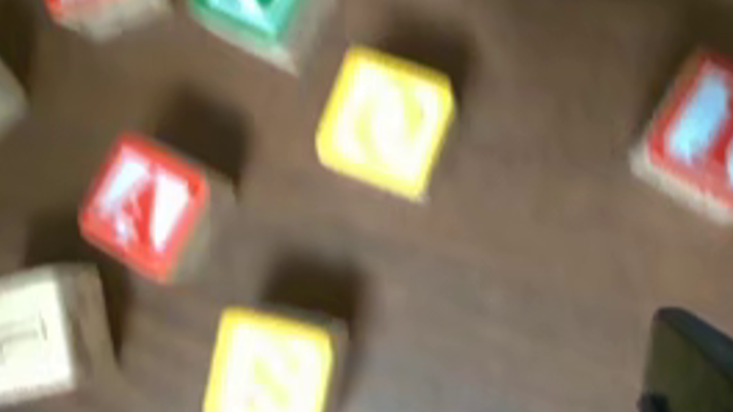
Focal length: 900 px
Is the yellow-faced cube at pixel (388,114)'s width under 4.7 centimeters?

yep

Let me know the depth of the yellow-faced cube at pixel (388,114). Answer in cm.

23.5 centimeters or so.

